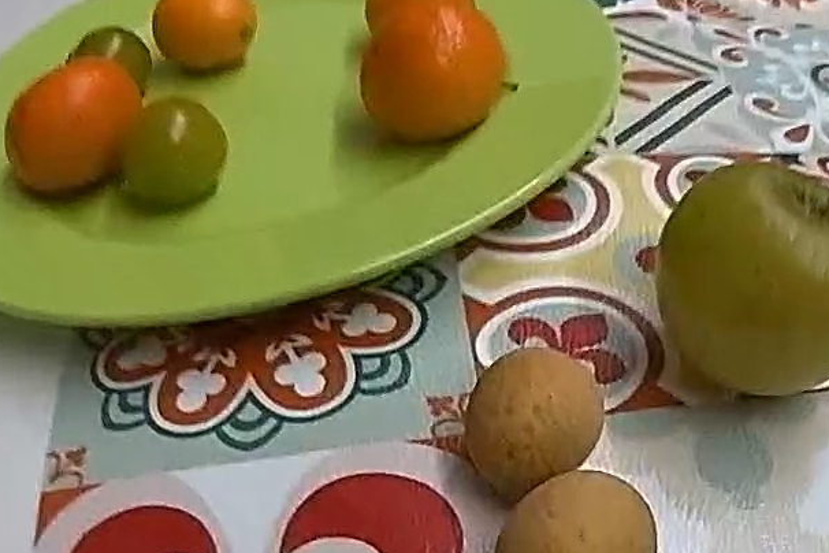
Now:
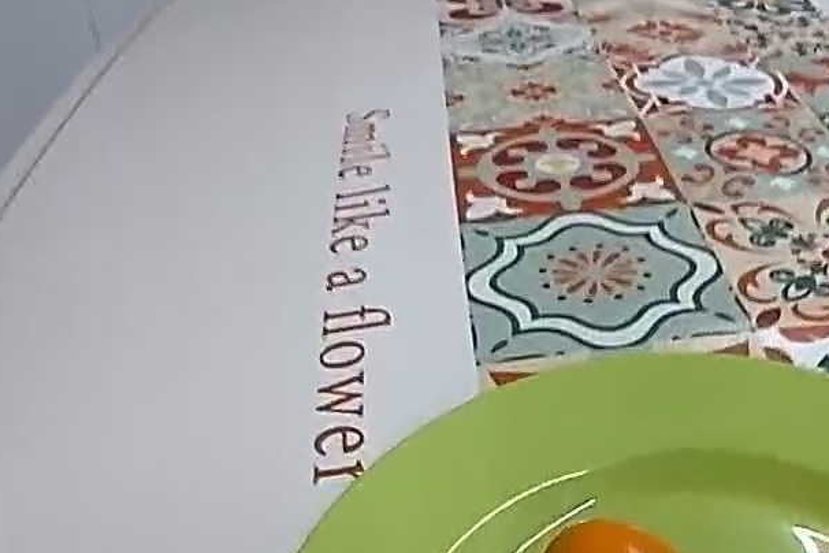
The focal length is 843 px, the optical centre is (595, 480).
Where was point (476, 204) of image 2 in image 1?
out of view
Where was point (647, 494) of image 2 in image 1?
[270, 5]
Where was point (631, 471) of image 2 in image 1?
out of view
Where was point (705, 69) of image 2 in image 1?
out of view
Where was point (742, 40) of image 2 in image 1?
out of view
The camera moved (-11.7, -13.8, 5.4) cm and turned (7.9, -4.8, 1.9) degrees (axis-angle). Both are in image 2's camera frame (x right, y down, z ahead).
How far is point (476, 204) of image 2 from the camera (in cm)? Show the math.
Match in image 1: out of view, so can't triangulate
Depth ≈ 35.2 cm
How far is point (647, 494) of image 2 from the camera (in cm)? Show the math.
Match in image 1: (270, 5)
Lens distortion: too large to triangulate
Depth ≈ 23.6 cm
